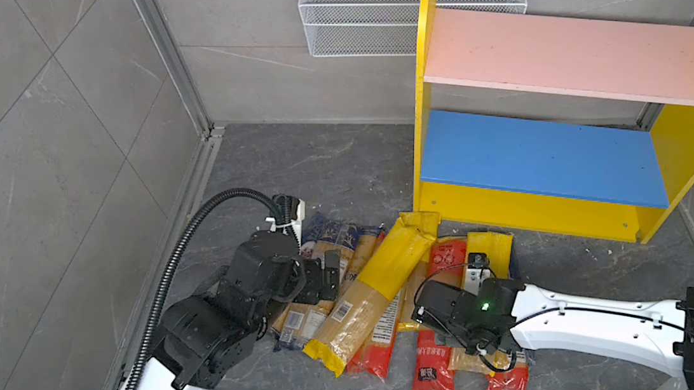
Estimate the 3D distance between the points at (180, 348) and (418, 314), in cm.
30.5
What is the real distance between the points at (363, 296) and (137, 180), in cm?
55.1
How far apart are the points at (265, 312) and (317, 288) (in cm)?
10.6
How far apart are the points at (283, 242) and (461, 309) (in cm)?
25.9
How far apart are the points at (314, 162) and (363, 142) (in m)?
0.136
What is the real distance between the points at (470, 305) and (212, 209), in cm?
35.5
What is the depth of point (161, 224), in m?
1.092
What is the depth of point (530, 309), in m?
0.542
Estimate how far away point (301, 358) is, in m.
0.850
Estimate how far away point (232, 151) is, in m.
1.176
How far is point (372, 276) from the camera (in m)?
0.890
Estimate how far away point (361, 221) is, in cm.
104.1
